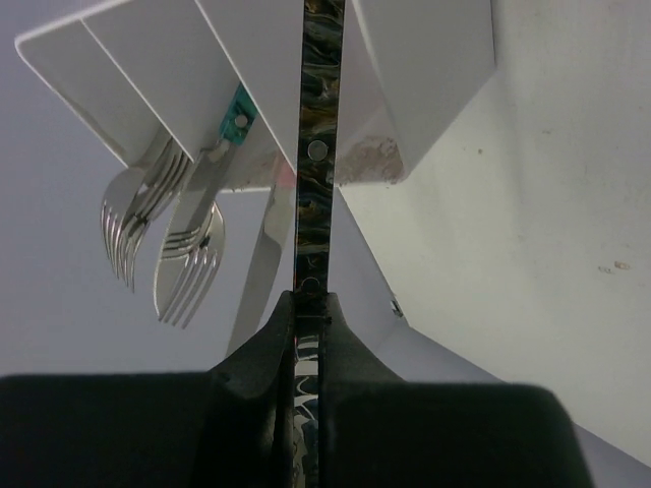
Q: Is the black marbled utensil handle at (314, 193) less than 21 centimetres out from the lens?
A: Yes.
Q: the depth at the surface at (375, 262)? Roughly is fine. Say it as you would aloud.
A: Fifty-four centimetres.
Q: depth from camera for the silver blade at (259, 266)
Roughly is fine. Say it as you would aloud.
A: Nineteen centimetres.
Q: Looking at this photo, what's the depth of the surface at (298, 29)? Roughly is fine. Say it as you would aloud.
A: Fifteen centimetres.
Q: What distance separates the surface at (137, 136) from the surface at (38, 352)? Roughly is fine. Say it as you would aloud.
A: Twenty-one centimetres.
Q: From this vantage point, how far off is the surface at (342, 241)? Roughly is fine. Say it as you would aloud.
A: Forty-nine centimetres.
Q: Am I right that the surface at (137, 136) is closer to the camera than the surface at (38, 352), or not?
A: Yes.
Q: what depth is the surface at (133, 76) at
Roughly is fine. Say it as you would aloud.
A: Sixteen centimetres.
